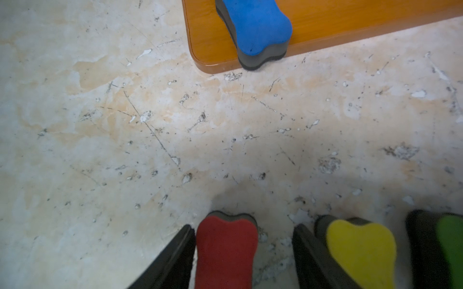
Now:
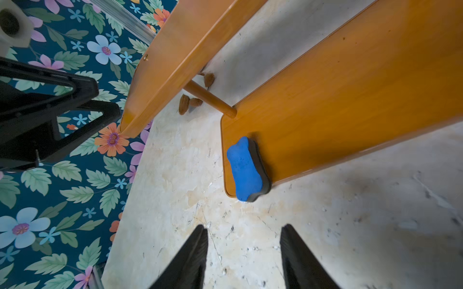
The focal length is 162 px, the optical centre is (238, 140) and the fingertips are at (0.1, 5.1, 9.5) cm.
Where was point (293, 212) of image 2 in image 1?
[307, 88]
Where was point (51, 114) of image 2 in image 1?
out of view
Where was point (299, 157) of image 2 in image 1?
[327, 19]
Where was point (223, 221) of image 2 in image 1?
[181, 108]
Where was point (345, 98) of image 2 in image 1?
out of view
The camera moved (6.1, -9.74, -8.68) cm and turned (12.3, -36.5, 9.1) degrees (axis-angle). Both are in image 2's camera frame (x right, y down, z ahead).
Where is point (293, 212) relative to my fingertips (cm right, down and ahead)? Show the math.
Same point in image 1: (307, 88)
Lens distortion: small
With the camera's turn undone = (307, 88) rotated by (-12.3, 36.5, -9.1) degrees = (478, 74)
Shift in x = 478 − 293 = 185 px
Pixels from centre = 478 − 238 = 240 px
Depth = (focal length × move right − pixels from centre × move ahead) / shift = (162 × 6.1 − 240 × (-8.68)) / 185 = (988.2 − (-2083.2)) / 185 = 3071.4 / 185 = 16.6 cm
Right of the camera ≈ 5.6 cm
Down from the camera ≈ 6.8 cm
From the fingertips = (right, down, depth) − fingertips = (5.6, 6.8, 16.6) − (0.1, 5.1, 9.5) = (5.5, 1.7, 7.1) cm
Between the fingers? no
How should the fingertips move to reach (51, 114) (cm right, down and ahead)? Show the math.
Same point in image 1: out of view, so can't triangulate
Estimated depth ≈ 12.7 cm
Right of the camera = (x − centre x) × depth / focal length = (51 − 238) × 12.7 / 162 = -14.7 cm
Down from the camera = (y − centre y) × depth / focal length = (114 − 140) × 12.7 / 162 = -2.0 cm
From the fingertips = (right, down, depth) − fingertips = (-14.7, -2.0, 12.7) − (0.1, 5.1, 9.5) = (-14.8, -7.1, 3.2) cm
Between the fingers? no
